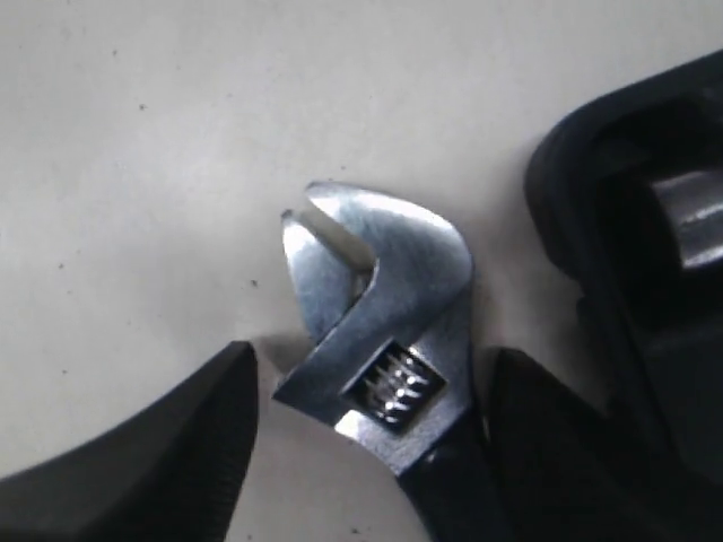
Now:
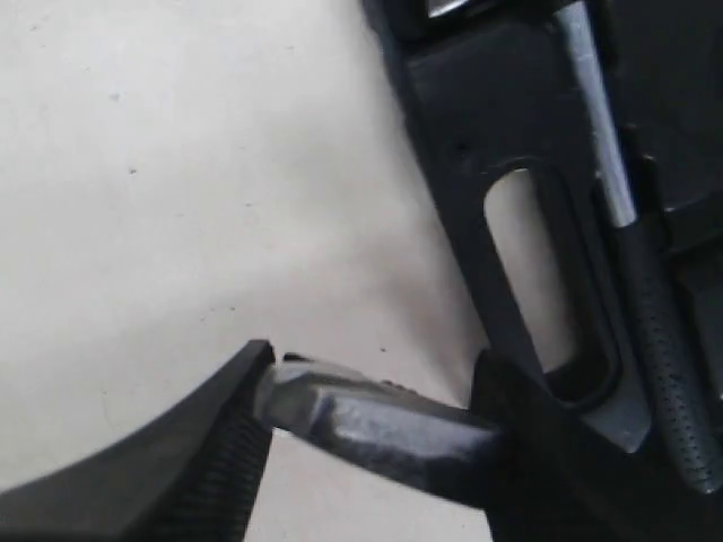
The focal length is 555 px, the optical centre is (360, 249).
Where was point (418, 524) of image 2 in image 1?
out of view
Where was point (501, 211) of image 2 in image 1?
out of view
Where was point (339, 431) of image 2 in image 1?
moved
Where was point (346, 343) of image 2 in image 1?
out of view
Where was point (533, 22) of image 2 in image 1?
out of view
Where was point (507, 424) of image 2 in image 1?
on the gripper
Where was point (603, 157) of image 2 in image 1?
out of view
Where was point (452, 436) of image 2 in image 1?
moved
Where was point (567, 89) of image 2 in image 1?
out of view
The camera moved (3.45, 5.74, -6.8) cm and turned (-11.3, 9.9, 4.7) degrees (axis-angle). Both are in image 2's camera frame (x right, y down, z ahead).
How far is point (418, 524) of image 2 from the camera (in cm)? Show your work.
In image 1: out of view, so can't triangulate
Depth ≈ 25.9 cm
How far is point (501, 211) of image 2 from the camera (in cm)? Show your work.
In image 1: out of view, so can't triangulate
Depth ≈ 21.8 cm
